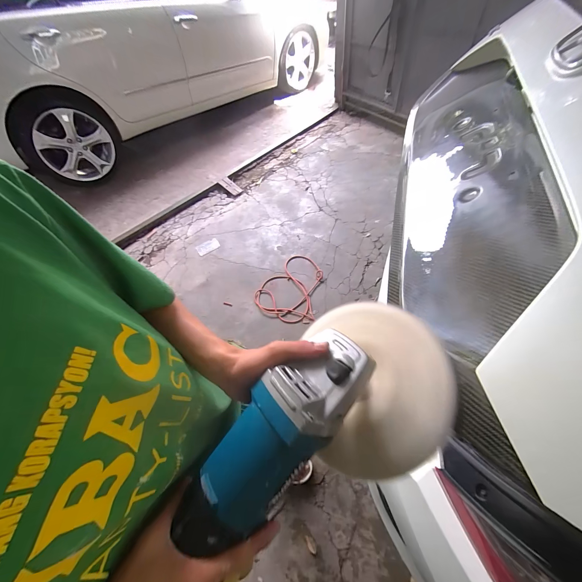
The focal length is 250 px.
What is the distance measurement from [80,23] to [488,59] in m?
2.101

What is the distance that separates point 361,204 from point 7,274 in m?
1.968

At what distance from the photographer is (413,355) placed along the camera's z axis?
31.4 cm

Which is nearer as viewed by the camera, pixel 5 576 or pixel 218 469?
pixel 5 576

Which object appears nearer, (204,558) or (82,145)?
(204,558)

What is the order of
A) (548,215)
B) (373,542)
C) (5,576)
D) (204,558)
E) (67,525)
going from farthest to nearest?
(373,542) → (548,215) → (204,558) → (67,525) → (5,576)

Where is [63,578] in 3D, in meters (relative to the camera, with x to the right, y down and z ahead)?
(-0.177, 0.223, 0.194)

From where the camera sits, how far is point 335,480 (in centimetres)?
106.4

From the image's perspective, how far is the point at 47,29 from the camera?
134.4cm

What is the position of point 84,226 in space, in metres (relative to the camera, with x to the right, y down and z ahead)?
(-0.195, -0.061, 0.237)

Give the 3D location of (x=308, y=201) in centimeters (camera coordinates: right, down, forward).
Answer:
(13.6, -70.0, 197.0)

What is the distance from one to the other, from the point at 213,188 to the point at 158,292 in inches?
77.24

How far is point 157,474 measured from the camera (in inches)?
10.01

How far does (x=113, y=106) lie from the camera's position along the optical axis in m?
1.707

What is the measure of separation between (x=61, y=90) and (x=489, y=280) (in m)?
2.357

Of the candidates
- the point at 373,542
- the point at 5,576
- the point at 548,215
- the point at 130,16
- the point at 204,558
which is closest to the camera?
the point at 5,576

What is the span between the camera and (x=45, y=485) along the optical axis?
0.550 ft

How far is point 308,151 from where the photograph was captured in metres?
2.298

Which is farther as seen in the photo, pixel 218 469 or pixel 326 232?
pixel 326 232

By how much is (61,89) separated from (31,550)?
7.510 ft

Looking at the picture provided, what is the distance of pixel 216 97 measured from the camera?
7.134 feet

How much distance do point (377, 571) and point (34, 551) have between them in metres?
1.236

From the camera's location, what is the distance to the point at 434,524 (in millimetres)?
597
